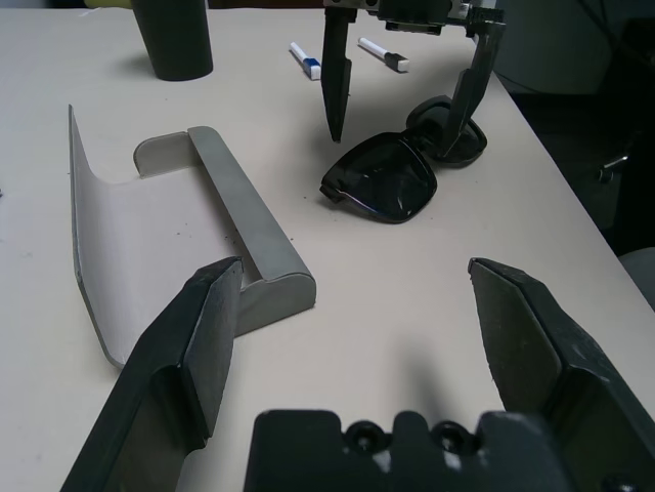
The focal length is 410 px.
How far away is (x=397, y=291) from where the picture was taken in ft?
0.635

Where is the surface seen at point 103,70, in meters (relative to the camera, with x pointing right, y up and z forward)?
(-0.262, 0.207, 0.469)

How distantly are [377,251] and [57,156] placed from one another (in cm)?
26.3

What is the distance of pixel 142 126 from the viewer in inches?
13.69

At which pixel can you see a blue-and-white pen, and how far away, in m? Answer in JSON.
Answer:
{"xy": [304, 62], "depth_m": 0.438}

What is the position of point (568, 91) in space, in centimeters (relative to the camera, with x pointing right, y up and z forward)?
(130.5, 84.2, 216.7)

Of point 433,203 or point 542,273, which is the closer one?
point 542,273

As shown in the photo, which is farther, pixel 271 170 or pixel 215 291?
pixel 271 170

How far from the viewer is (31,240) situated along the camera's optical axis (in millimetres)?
230

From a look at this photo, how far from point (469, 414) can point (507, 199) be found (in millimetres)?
150

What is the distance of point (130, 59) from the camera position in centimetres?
49.9

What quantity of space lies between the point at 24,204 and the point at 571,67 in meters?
2.510

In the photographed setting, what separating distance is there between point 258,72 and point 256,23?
0.232 meters

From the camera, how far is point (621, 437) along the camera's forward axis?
6.7 centimetres

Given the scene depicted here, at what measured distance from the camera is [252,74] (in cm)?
44.5

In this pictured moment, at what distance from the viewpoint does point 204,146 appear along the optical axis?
0.262 meters

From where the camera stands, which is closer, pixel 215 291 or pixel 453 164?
pixel 215 291

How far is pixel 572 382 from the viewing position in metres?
0.077
